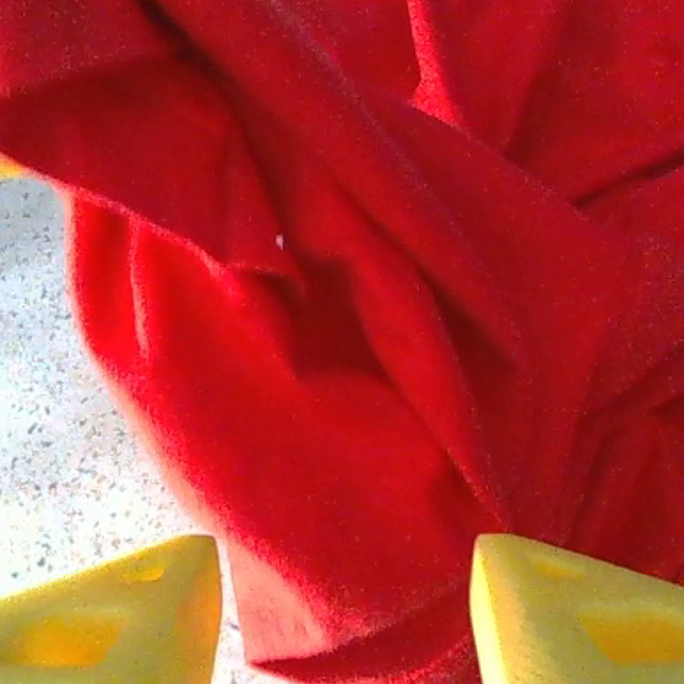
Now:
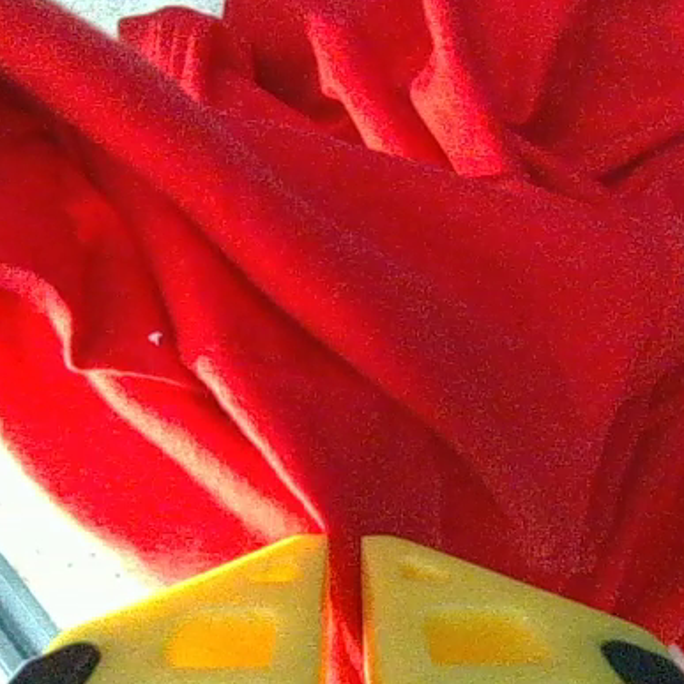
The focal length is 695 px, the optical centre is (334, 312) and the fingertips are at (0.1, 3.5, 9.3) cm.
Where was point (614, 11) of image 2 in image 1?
[575, 60]
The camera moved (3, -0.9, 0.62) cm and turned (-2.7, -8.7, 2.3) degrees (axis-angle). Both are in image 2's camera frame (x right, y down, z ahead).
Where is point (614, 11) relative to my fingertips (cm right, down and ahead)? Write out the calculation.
Match in image 1: (575, 60)
Lens distortion: small
Without the rotation = (575, 60) rotated by (2.7, 8.7, -2.3) degrees = (695, -9)
Parallax in x = 695 − 614 = 81 px
Pixels from centre = 695 − 334 = 361 px
Depth = (focal length × move right − pixels from centre × move ahead) / parallax = (695 × 3 − 361 × 0.62) / 81 = (2085 − 223.82) / 81 = 1861.18 / 81 = 23.0 cm
Right of the camera ≈ 9.4 cm
Down from the camera ≈ -10.1 cm
From the fingertips = (right, down, depth) − fingertips = (9.4, -10.1, 23.0) − (0.1, 3.5, 9.3) = (9.3, -13.6, 13.7) cm
Between the fingers? no
